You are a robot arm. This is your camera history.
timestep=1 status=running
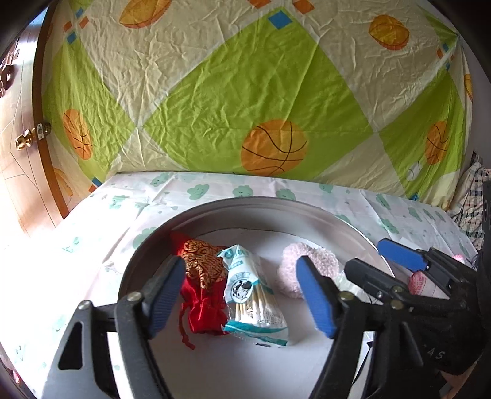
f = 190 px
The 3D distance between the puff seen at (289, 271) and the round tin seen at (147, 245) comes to 6.0 inches.
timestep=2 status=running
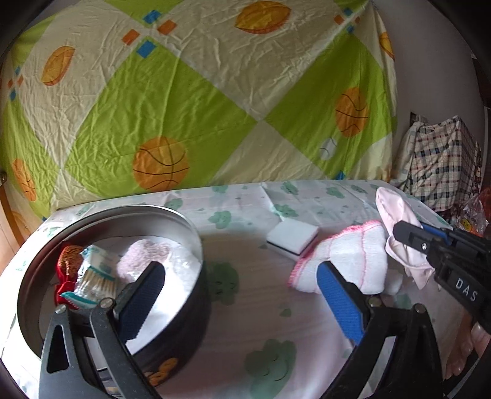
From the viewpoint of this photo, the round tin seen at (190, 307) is 4.9 inches away.
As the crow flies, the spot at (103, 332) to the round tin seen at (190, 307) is 3.3 inches.
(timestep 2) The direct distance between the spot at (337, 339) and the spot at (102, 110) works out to 22.8 inches.
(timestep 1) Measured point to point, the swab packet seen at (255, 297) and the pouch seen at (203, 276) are 2.1 inches apart.
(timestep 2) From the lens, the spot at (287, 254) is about 9.7 inches away.
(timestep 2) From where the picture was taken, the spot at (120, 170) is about 15.5 inches away.
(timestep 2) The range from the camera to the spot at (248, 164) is 18.7 inches.
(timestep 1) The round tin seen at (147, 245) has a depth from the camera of 7.0 inches.
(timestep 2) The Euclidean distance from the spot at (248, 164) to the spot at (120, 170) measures 13.1 inches.
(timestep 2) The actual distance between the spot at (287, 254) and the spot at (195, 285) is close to 5.9 inches.
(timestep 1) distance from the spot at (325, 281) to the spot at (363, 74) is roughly 16.8 inches
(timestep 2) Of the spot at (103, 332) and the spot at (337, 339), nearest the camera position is the spot at (103, 332).
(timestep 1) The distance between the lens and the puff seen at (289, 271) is 7.3 inches.
